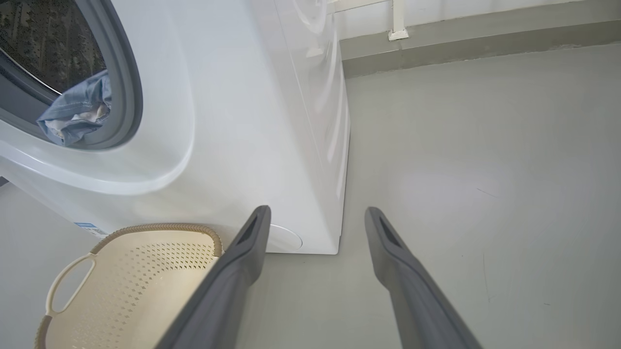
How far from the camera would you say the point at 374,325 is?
0.34m

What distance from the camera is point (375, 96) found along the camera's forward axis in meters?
0.78

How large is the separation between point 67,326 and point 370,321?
1.571ft

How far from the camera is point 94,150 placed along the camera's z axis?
0.33 metres

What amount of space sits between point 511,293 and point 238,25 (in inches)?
17.86

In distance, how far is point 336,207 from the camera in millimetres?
413

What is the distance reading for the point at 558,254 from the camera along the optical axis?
0.33 metres

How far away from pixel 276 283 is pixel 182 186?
0.23 meters

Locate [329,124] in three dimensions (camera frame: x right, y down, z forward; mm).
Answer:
(30, -79, 375)

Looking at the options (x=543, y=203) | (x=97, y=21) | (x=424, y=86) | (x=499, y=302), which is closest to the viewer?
(x=97, y=21)

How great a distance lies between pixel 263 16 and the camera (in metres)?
0.17

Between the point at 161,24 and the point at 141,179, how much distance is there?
0.817 feet

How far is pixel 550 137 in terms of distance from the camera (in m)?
0.49

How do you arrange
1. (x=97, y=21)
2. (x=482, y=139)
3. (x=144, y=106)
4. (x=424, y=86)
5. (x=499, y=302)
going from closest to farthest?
1. (x=97, y=21)
2. (x=144, y=106)
3. (x=499, y=302)
4. (x=482, y=139)
5. (x=424, y=86)

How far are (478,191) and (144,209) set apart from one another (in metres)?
0.60

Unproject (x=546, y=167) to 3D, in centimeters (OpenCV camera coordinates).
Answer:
(45.4, -1.4, 43.9)

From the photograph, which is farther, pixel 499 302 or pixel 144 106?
pixel 499 302

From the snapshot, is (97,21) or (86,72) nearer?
(97,21)

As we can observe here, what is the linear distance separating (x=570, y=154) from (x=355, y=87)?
0.61m

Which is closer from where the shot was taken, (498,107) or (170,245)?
(170,245)

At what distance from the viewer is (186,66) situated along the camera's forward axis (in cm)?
19.8

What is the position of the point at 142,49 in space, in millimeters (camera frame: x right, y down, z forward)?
(-151, -113, 207)

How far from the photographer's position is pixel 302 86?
0.834 feet
